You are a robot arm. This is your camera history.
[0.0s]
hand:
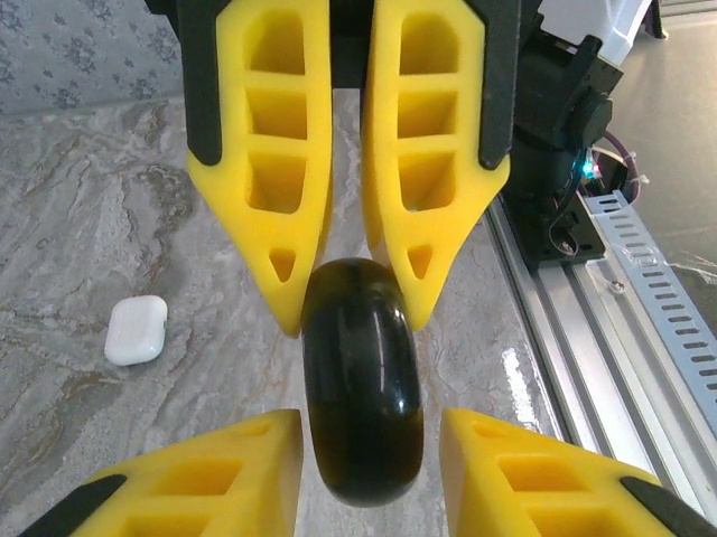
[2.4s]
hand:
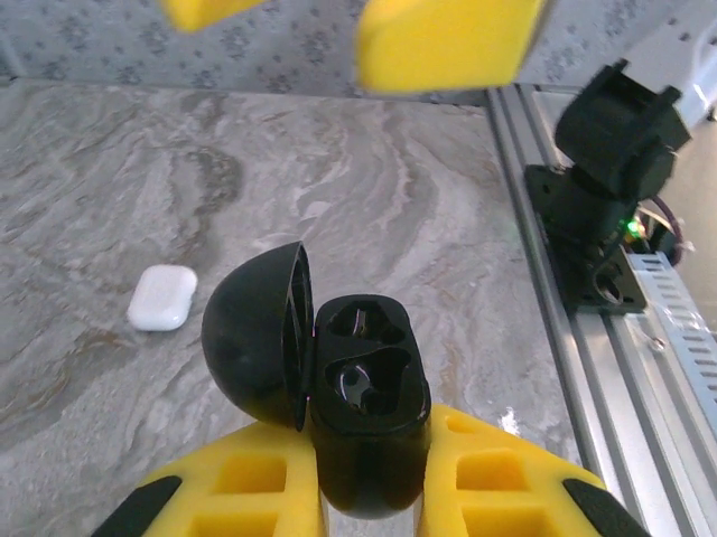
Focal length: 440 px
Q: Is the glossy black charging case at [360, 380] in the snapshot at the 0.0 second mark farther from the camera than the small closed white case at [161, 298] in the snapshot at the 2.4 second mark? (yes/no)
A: No
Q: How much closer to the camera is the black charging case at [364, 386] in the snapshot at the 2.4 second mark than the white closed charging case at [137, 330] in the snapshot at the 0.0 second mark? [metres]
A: 0.270 m
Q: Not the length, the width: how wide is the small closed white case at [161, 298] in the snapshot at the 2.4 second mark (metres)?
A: 0.045 m
